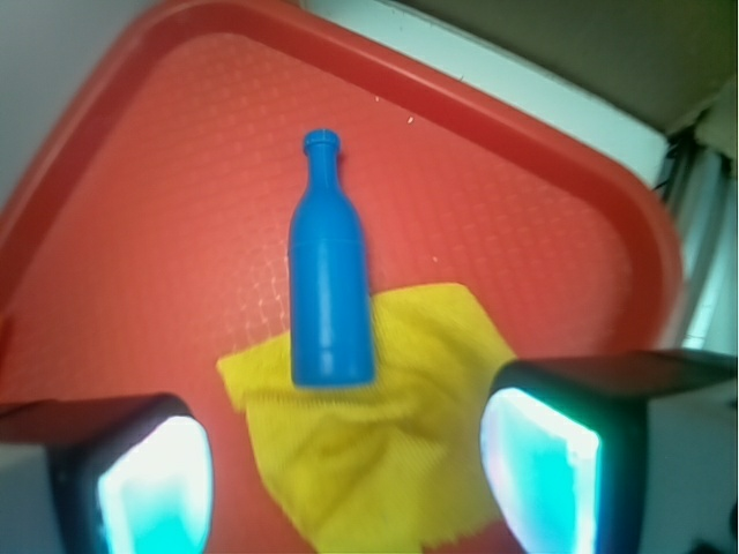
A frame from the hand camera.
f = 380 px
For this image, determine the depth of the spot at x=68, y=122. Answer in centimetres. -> 17.8cm
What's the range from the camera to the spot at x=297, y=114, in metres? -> 0.187m
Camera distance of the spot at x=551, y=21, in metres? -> 0.174m
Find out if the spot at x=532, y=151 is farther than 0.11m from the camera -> Yep
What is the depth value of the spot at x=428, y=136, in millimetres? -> 184mm
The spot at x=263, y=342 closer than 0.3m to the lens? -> Yep
